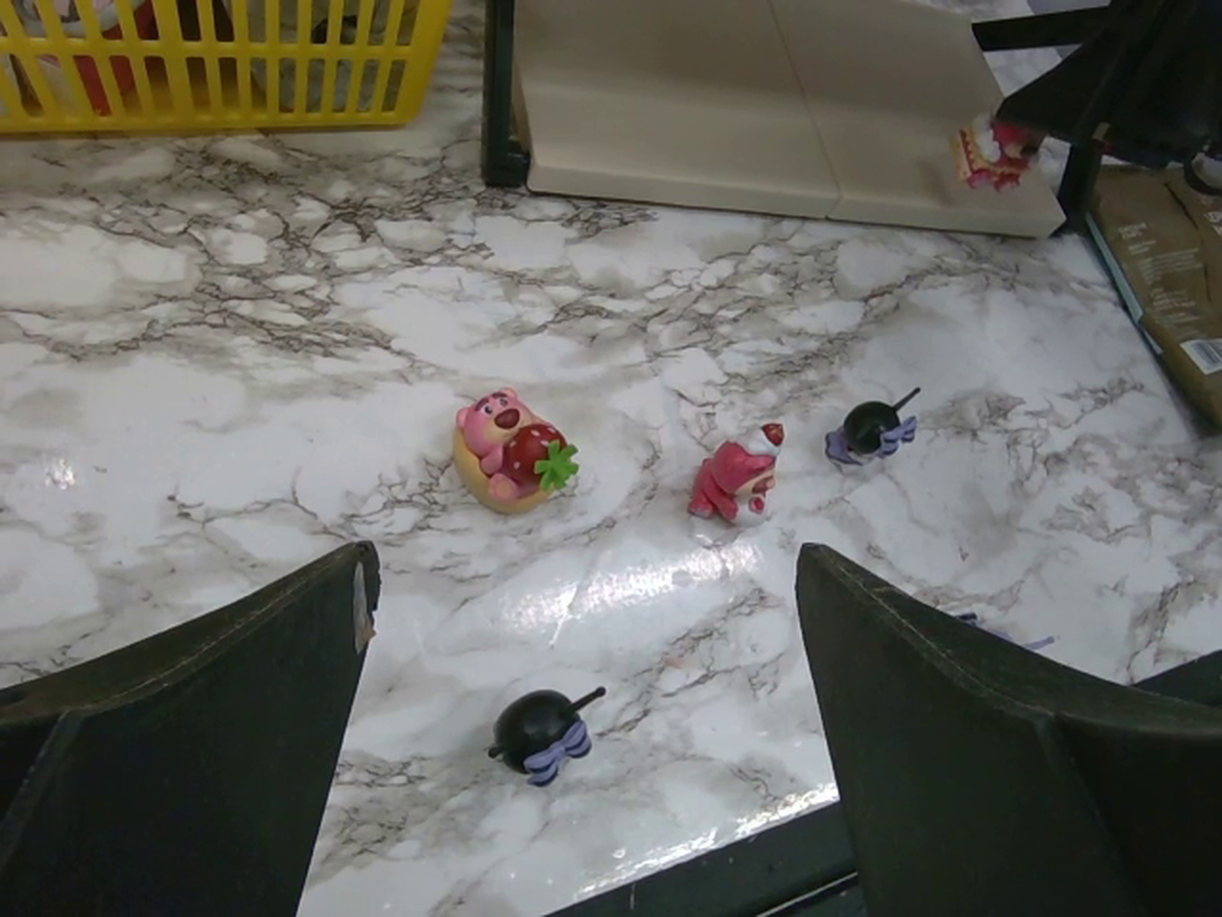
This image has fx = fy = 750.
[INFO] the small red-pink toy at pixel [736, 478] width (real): 0.040 meters
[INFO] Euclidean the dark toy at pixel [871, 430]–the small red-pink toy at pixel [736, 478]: 0.101 meters
